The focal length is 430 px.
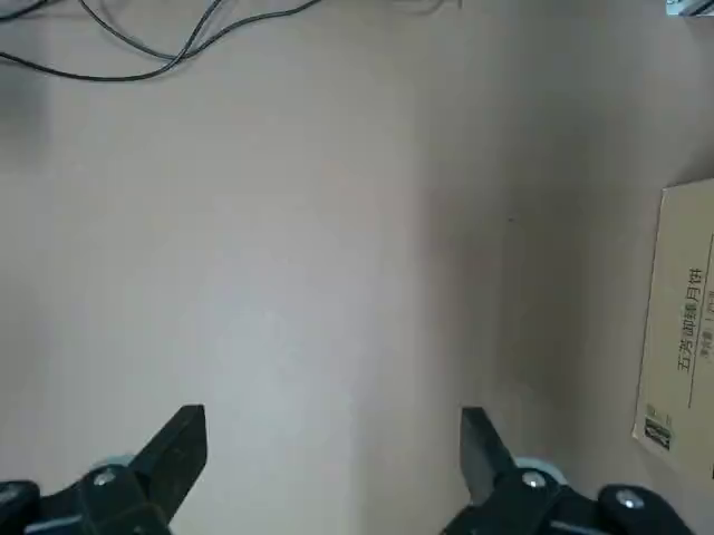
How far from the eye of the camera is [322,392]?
1.945 ft

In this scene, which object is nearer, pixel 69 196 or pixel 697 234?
pixel 697 234

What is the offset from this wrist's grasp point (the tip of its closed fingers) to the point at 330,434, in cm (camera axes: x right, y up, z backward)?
(-3.1, -17.1, -43.9)

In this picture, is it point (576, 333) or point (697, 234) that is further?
point (576, 333)

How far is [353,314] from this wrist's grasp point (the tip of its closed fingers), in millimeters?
431

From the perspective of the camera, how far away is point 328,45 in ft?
1.870

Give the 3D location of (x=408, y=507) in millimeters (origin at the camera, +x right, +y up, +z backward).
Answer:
(69, -326, -598)

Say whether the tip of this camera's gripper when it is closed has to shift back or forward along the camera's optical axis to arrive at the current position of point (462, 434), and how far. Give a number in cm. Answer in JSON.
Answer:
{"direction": "back", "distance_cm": 2.2}

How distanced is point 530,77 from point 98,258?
0.630 meters

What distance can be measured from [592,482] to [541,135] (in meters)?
0.479

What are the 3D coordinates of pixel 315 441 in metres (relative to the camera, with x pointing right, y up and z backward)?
(-0.060, -0.233, -0.596)

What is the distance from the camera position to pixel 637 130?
1.861 feet

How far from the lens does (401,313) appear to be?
1.921 ft

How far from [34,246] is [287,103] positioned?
0.400 metres

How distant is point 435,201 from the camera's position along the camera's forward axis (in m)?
0.577

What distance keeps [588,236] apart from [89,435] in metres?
0.738

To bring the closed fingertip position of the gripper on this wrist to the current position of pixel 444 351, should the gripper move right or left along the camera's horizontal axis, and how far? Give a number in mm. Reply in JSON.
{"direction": "right", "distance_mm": 124}

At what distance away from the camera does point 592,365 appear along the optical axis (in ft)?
1.916

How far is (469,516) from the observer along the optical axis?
0.254 ft

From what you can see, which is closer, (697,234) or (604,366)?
(697,234)

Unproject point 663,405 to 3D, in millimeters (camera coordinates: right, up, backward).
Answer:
(382, -165, -538)

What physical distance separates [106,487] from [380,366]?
0.510m

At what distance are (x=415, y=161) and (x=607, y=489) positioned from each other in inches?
20.52

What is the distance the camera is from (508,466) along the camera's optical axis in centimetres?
10.4

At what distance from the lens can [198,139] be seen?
57.9 cm
